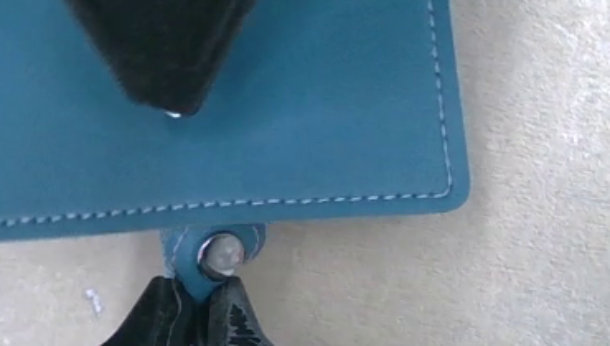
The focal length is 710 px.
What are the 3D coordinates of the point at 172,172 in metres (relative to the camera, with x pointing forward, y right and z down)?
(0.130, -0.025, 0.000)

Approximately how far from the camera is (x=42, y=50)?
0.131 meters

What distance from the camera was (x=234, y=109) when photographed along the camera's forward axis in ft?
0.433

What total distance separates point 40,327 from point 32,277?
0.012 m

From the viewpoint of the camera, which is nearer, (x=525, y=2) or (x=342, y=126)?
(x=342, y=126)

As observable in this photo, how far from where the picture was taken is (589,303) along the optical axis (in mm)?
161

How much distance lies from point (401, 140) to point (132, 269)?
69mm

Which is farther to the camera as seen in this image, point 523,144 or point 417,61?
point 523,144

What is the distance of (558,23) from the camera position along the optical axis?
0.156 meters

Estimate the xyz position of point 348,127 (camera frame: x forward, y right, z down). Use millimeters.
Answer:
(133, 8, -8)

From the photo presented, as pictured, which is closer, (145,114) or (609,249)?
(145,114)

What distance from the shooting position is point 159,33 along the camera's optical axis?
106 mm

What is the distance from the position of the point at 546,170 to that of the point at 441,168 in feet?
0.118

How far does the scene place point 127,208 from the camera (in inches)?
5.08

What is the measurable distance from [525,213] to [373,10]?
5.7cm

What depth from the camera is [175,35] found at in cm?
10.7

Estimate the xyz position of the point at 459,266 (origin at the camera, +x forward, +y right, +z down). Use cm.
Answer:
(16.0, 3.4, 2.1)

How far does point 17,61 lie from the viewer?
0.130 meters

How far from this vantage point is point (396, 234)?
160 millimetres

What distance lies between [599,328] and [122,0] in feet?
0.406

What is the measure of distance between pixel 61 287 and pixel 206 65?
7.8 centimetres
